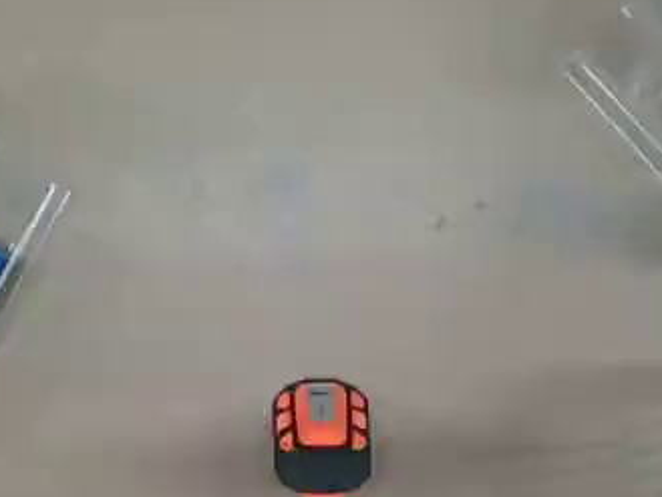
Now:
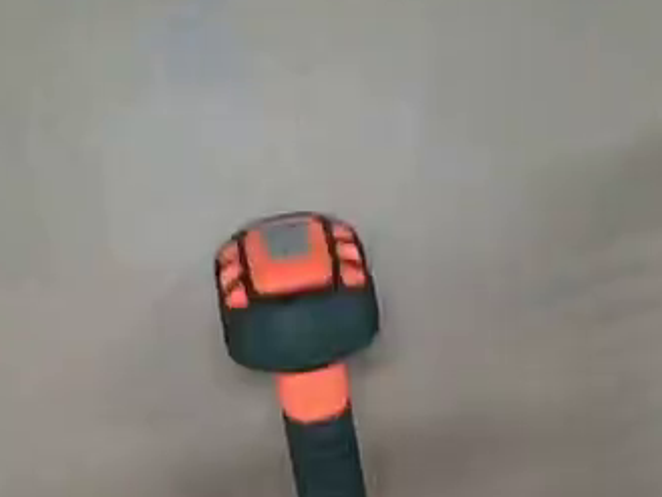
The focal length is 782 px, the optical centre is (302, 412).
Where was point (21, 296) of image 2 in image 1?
[143, 401]
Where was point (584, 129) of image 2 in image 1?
[525, 356]
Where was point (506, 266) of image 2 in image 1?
[461, 434]
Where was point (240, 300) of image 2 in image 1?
[288, 444]
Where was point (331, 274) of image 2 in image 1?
[346, 438]
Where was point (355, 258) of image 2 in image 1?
[362, 426]
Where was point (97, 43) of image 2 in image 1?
[222, 251]
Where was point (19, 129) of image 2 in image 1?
[162, 296]
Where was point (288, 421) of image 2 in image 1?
out of view
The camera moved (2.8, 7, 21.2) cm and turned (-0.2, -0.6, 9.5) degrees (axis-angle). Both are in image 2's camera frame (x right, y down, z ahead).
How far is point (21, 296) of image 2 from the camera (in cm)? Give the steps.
In image 1: (143, 401)
Lens distortion: small
Corrected for the turn = (143, 401) rotated by (0.2, 0.6, -9.5) degrees = (152, 424)
Parallax in x = 152 - 21 = 131 px
Pixels from centre = 152 - 302 = -150 px
Depth = (focal length * move right - pixels from centre * move ahead) / parallax = (782 * 2.8 - (-150) * 21.2) / 131 = (2189.6 - (-3180)) / 131 = 5369.6 / 131 = 41.0 cm
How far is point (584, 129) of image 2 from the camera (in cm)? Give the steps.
In image 1: (525, 356)
Lens distortion: small
Corrected for the turn = (525, 356) rotated by (0.2, 0.6, -9.5) degrees = (521, 316)
Parallax in y = 316 - 129 = 187 px
Pixels from centre = 316 - 412 = -96 px
Depth = (focal length * move down - pixels from centre * move ahead) / parallax = (782 * 7 - (-96) * 21.2) / 187 = (5474 - (-2035.2)) / 187 = 7509.2 / 187 = 40.2 cm
